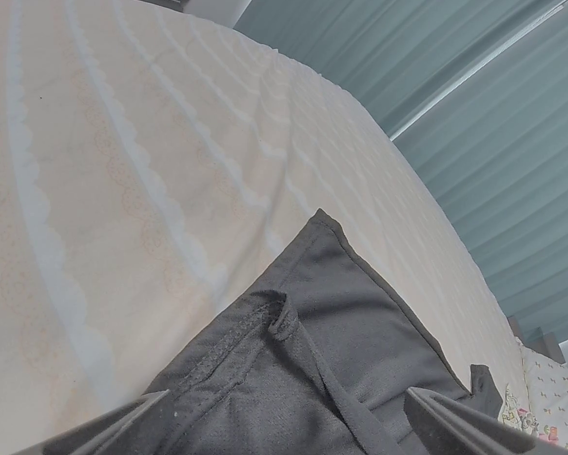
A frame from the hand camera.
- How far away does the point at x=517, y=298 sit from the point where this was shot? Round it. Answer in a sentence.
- As far as I can tell, the point at x=517, y=298 is 49 inches from the camera.
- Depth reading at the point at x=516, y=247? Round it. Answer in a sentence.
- The point at x=516, y=247 has a depth from the camera of 47 inches.
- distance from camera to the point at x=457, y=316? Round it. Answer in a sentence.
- The point at x=457, y=316 appears at a camera distance of 17 inches.
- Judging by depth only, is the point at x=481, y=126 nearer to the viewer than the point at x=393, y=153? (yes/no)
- no
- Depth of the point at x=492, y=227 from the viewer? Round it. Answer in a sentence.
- From where the picture was taken, the point at x=492, y=227 is about 49 inches away.
